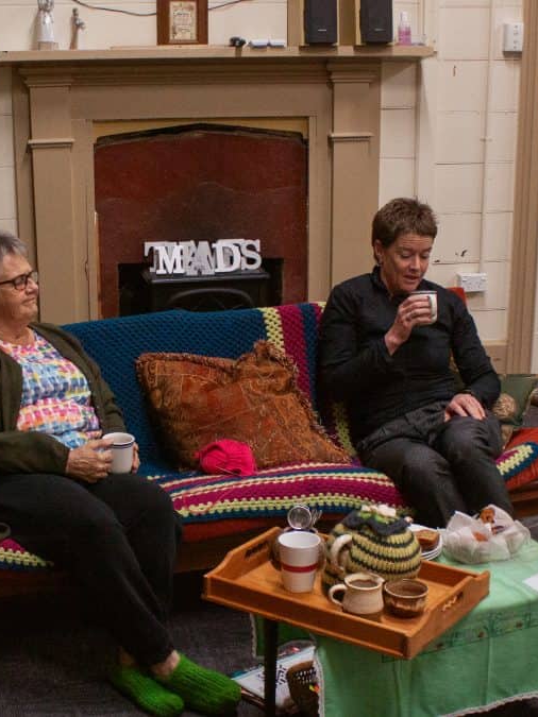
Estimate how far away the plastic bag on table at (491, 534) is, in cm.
229.9
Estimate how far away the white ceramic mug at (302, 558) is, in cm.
212.7
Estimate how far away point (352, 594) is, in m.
2.02
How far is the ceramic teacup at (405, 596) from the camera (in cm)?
200.6
